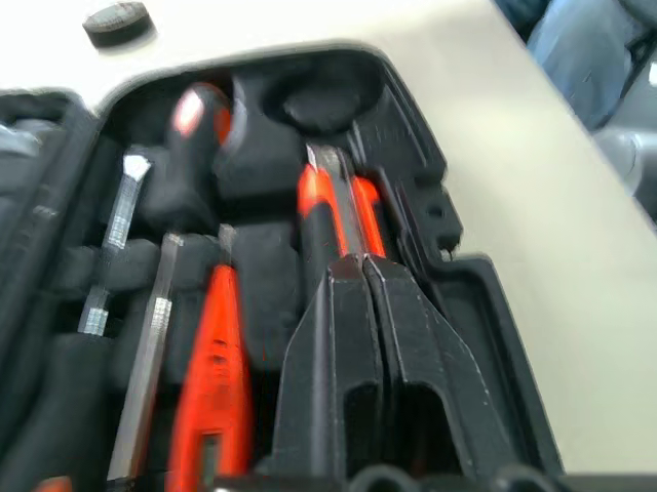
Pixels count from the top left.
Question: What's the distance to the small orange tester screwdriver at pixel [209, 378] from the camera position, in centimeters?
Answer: 10.4 cm.

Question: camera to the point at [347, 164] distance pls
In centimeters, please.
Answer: I'd estimate 14.5 cm.

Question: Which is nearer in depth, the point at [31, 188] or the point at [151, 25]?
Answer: Pretty sure it's the point at [31, 188].

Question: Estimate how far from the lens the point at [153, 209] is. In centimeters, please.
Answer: 14.3 cm from the camera.

